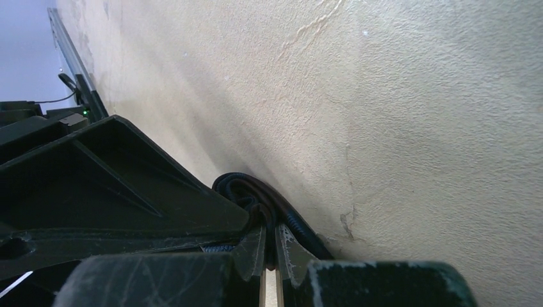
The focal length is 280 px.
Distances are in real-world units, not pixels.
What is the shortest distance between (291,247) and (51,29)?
2.563ft

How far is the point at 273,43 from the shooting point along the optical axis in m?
0.13

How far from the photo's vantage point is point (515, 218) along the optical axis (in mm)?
75

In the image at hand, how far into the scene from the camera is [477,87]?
74 millimetres

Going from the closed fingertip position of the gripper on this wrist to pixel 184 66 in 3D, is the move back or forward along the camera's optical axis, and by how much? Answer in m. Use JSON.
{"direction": "forward", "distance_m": 0.052}

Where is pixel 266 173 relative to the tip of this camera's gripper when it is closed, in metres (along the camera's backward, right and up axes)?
(-0.009, -0.003, 0.027)

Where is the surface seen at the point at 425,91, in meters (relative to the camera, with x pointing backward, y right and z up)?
(-0.083, 0.045, 0.020)

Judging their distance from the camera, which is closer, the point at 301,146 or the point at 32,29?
the point at 301,146

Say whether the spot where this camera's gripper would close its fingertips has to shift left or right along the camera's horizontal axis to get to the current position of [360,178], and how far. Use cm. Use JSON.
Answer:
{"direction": "right", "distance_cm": 3.5}

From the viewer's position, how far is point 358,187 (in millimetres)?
111

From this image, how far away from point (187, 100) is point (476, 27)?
0.593ft

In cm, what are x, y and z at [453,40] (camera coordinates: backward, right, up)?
(-7.5, 4.8, 3.2)

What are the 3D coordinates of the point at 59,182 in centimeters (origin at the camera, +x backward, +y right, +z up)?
(-11.1, -8.8, -1.0)

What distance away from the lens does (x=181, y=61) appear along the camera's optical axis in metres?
0.20

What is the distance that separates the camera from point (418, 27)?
0.08 m

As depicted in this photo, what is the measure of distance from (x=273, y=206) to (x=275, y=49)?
78mm

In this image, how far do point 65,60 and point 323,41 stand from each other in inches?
28.33

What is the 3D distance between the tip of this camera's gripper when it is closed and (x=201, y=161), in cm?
9.7

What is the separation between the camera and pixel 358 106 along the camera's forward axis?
0.334 feet

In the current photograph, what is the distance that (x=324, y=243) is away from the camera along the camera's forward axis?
135 millimetres

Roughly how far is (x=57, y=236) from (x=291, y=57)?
109mm

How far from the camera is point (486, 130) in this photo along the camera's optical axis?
0.244 feet

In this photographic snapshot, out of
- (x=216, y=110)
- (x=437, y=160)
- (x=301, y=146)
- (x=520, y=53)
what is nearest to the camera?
(x=520, y=53)

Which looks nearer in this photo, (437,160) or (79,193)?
(437,160)

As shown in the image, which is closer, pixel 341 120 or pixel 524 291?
pixel 524 291

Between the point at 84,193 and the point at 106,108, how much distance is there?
1.266 feet

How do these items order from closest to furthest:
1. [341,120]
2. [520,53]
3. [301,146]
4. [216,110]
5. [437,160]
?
[520,53], [437,160], [341,120], [301,146], [216,110]
